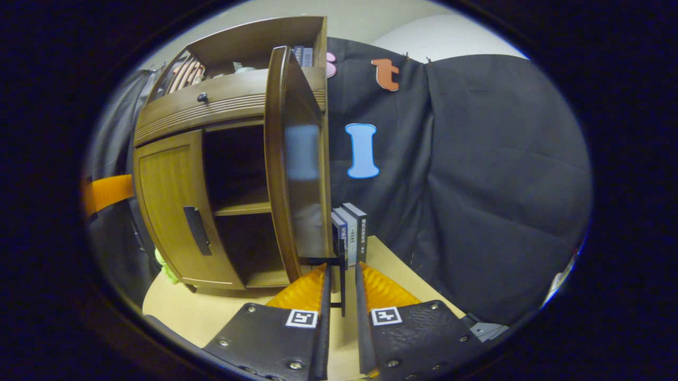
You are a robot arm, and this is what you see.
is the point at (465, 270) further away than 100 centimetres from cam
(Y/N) N
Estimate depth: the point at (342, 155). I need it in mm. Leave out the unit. 769
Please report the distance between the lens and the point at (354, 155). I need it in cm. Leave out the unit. 78
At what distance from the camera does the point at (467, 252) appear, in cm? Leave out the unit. 59
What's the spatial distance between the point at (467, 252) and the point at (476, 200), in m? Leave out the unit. 0.27
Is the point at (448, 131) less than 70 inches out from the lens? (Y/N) Y
